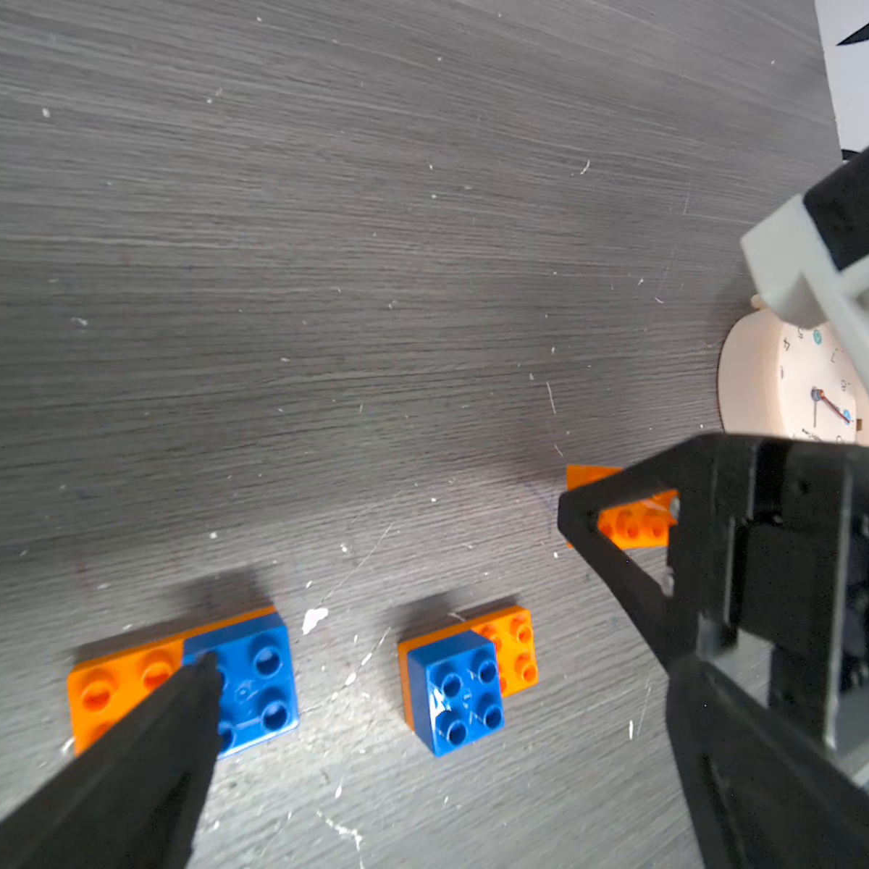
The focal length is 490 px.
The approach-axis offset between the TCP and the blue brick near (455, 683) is 6.0 cm.
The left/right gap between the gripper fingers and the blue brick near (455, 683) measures 0.9 cm right.
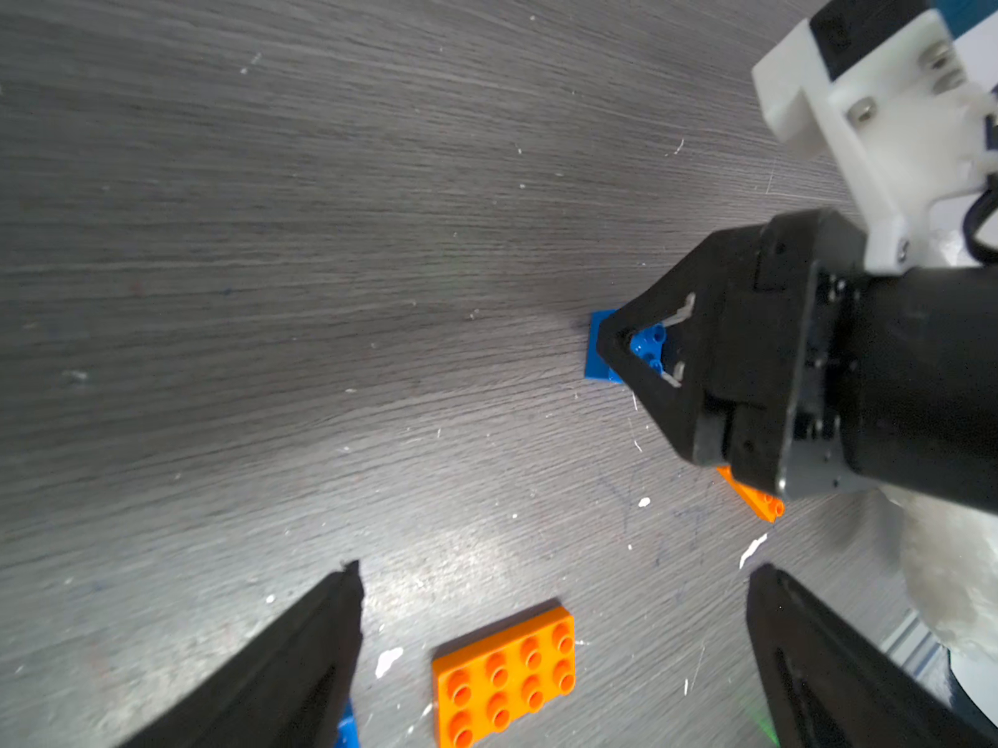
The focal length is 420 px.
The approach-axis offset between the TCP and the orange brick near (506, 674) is 3.6 cm.
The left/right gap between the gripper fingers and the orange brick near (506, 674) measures 1.6 cm left.
